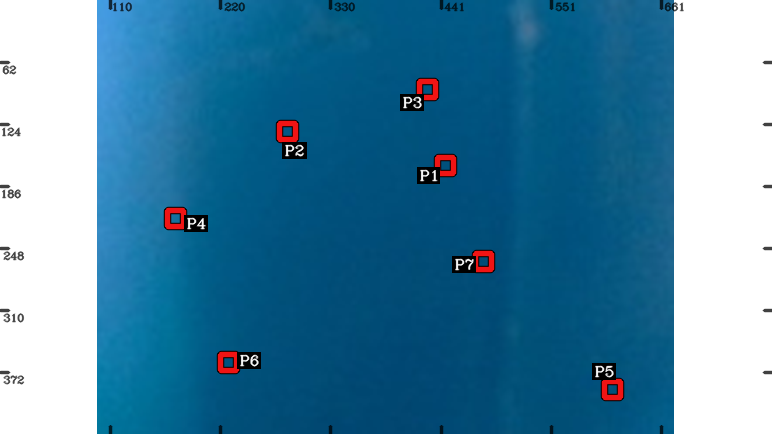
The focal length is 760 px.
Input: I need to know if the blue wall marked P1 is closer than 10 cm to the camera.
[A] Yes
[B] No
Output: A
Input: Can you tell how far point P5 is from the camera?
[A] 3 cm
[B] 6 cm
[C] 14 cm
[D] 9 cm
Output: B
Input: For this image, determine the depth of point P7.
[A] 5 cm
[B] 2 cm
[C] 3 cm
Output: A
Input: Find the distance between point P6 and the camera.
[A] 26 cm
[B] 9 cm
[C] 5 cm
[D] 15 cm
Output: C
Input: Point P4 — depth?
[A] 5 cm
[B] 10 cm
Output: A
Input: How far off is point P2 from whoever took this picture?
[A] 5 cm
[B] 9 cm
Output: A
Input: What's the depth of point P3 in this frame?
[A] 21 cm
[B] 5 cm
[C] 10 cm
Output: B
